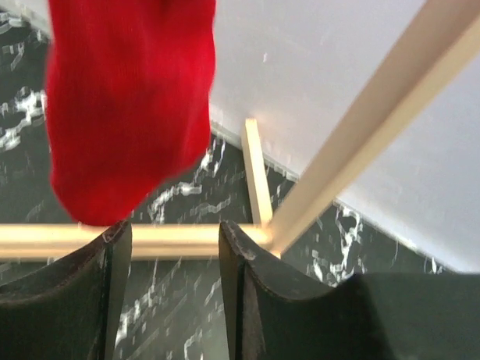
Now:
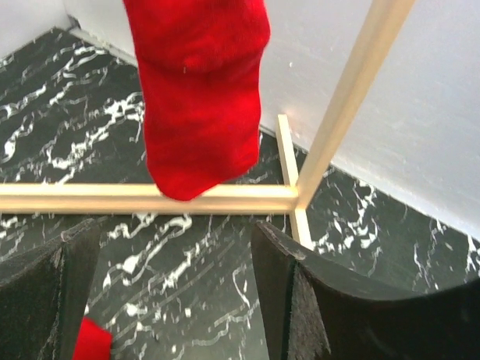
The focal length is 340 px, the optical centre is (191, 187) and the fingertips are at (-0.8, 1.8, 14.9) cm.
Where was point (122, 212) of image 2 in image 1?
[32, 258]
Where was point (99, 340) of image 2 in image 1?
out of view
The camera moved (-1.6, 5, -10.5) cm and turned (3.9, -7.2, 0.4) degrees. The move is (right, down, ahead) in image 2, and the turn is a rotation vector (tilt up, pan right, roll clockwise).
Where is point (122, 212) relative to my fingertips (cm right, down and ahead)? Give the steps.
In image 1: (32, 258)
Lens distortion: small
With the camera's turn undone = (32, 258) rotated by (-3.9, 7.2, -0.4) degrees = (80, 279)
Shift in y = 279 - 212 = 67 px
Pixels from centre = 279 - 187 = 92 px
Depth = (focal length * move down - pixels from centre * move ahead) / shift = (340 * 5 - 92 * (-10.5)) / 67 = (1700 - (-966)) / 67 = 2666 / 67 = 39.8 cm
Right of the camera = (x - centre x) * depth / focal length = (122 - 191) * 39.8 / 340 = -8.1 cm
Down from the camera = (y - centre y) * depth / focal length = (212 - 187) * 39.8 / 340 = 2.9 cm
From the fingertips = (right, down, depth) - fingertips = (-8.1, 2.9, 39.8) - (-0.8, 1.8, 14.9) = (-7.3, 1.1, 24.9) cm
Would closing now pinch that exact spot? no
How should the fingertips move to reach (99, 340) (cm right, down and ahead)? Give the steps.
In image 1: out of view, so can't triangulate
Depth: about 31.3 cm
Right of the camera = (x - centre x) * depth / focal length = (99 - 191) * 31.3 / 340 = -8.5 cm
Down from the camera = (y - centre y) * depth / focal length = (340 - 187) * 31.3 / 340 = 14.1 cm
From the fingertips = (right, down, depth) - fingertips = (-8.5, 14.1, 31.3) - (-0.8, 1.8, 14.9) = (-7.7, 12.3, 16.4) cm
Would closing now pinch that exact spot? no
